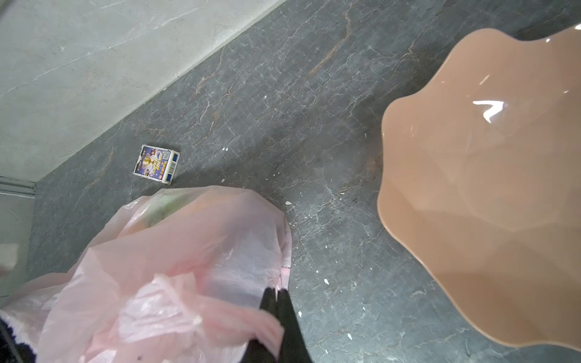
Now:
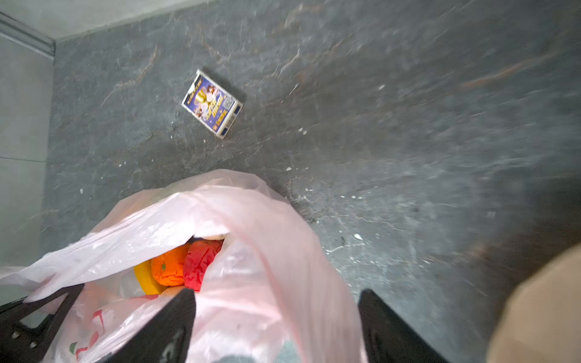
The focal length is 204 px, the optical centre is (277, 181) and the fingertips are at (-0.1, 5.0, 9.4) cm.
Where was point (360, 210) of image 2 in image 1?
[282, 182]
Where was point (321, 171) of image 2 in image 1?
[246, 169]
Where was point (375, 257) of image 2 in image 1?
[306, 212]
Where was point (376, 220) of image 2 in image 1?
[296, 182]
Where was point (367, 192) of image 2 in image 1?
[282, 166]
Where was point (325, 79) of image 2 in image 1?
[229, 109]
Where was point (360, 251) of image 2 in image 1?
[294, 213]
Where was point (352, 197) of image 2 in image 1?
[273, 176]
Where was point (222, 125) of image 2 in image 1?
[165, 173]
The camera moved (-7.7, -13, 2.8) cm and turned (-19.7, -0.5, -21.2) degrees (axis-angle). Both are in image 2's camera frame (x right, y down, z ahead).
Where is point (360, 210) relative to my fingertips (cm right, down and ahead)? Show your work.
Match in image 1: (282, 182)
Lens distortion: small
With the camera's turn undone = (282, 182) rotated by (19.7, 0.5, 21.2) degrees = (297, 113)
Parallax in y = 113 - 210 = -97 px
Pixels from centre = 113 - 181 = -68 px
Depth = (focal length * move down - pixels from centre * move ahead) / parallax = (204 * (-13) - (-68) * 2.8) / (-97) = (-2652 - (-190.4)) / (-97) = -2461.6 / (-97) = 25.4 cm
Right of the camera ~ 10.3 cm
Down from the camera ~ 3.4 cm
From the fingertips = (right, down, depth) - fingertips = (10.3, 3.4, 25.4) - (-0.1, 5.0, 9.4) = (10.4, -1.6, 16.0) cm
Would closing now pinch that exact spot? no
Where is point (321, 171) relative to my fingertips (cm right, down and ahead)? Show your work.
Match in image 1: (246, 169)
Lens distortion: small
With the camera's turn undone = (246, 169) rotated by (19.7, 0.5, 21.2) degrees = (266, 84)
Parallax in y = 84 - 171 = -87 px
Pixels from centre = 84 - 181 = -97 px
Depth = (focal length * move down - pixels from centre * move ahead) / parallax = (204 * (-13) - (-97) * 2.8) / (-87) = (-2652 - (-271.6)) / (-87) = -2380.4 / (-87) = 27.4 cm
Right of the camera = (x - centre x) * depth / focal length = (321 - 277) * 27.4 / 204 = 5.9 cm
Down from the camera = (y - centre y) * depth / focal length = (171 - 181) * 27.4 / 204 = -1.3 cm
From the fingertips = (right, down, depth) - fingertips = (5.9, -1.3, 27.4) - (-0.1, 5.0, 9.4) = (6.0, -6.3, 18.0) cm
Would closing now pinch that exact spot? no
